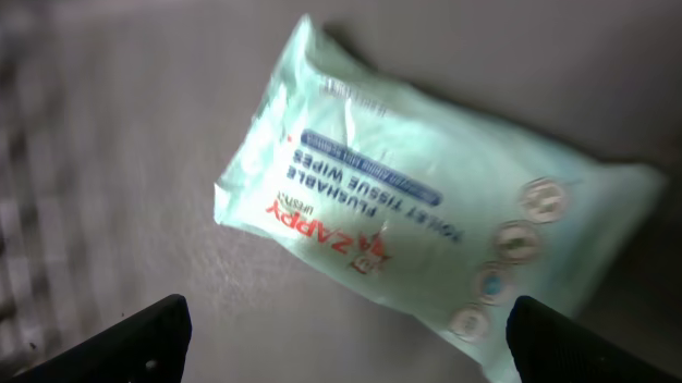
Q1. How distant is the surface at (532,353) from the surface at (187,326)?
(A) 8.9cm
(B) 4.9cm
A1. A

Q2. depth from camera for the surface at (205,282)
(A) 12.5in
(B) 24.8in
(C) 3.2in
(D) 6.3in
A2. D

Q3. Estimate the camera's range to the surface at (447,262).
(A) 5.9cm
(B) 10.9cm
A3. B

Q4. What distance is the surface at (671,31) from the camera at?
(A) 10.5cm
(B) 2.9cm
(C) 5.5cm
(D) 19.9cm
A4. A

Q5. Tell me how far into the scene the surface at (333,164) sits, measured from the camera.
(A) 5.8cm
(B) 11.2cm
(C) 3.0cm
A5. B

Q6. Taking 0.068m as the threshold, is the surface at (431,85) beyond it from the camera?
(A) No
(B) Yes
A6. B

